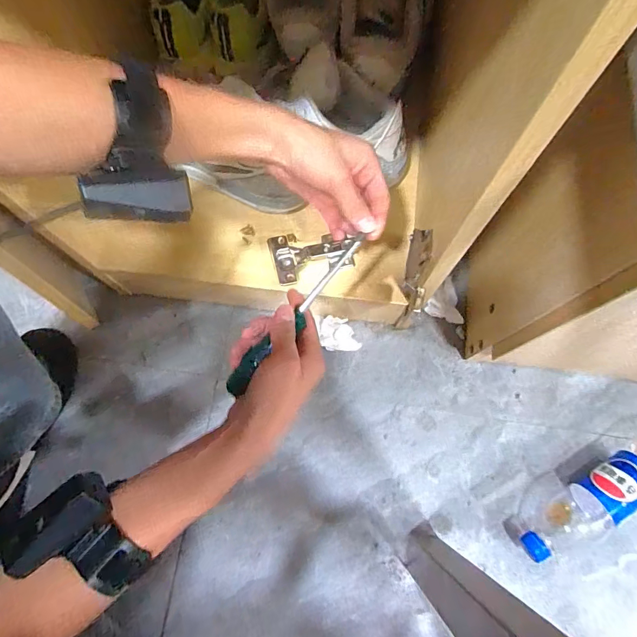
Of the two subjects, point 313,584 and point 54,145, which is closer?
point 54,145

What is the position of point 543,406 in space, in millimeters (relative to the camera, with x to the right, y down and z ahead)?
(300, 117, 563)

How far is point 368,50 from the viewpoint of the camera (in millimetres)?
462

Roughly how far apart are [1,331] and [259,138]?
27.2 centimetres

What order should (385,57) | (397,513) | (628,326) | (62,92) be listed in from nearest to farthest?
(62,92) → (628,326) → (385,57) → (397,513)

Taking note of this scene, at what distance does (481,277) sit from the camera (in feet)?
1.759

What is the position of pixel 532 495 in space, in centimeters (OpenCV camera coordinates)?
(26.7, 22.1, 52.6)

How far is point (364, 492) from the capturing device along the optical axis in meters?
0.531

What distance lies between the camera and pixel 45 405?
0.454 metres

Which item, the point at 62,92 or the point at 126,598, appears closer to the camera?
the point at 62,92

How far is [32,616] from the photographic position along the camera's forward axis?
0.945ft

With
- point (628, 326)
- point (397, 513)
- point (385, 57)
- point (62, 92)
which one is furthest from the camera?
point (397, 513)

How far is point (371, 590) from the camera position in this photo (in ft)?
1.641

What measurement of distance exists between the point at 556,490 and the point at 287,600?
355mm

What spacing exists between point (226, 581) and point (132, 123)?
495mm

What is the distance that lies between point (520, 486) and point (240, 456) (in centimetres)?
38.8

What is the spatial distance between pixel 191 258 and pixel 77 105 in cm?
26.3

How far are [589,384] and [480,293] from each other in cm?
20.1

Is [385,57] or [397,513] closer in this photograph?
[385,57]

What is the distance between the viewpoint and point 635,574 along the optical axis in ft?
1.624

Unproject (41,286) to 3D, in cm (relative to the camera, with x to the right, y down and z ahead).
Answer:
(-29.8, -3.5, 44.9)

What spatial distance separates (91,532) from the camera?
0.980ft

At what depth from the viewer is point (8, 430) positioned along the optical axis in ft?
1.392
